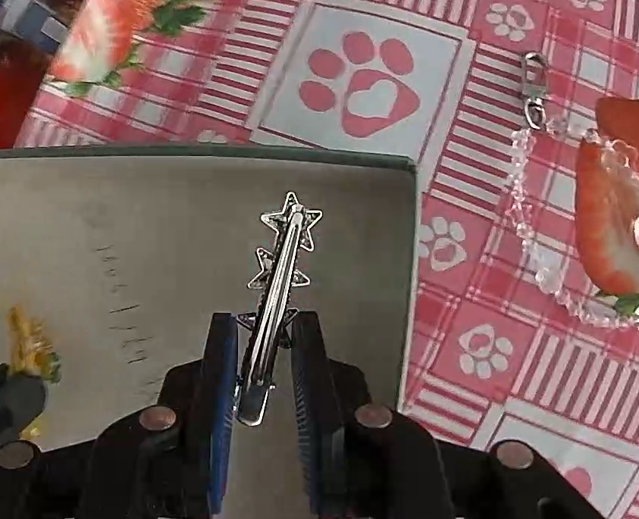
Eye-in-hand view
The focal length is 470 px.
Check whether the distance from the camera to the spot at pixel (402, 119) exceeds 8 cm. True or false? true
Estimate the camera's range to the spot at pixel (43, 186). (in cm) around 17.8 cm
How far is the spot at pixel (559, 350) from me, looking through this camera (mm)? around 148 mm
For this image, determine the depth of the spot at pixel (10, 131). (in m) around 0.349 m
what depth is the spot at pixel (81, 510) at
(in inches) around 2.1 in
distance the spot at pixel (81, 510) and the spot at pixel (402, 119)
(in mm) around 157 mm
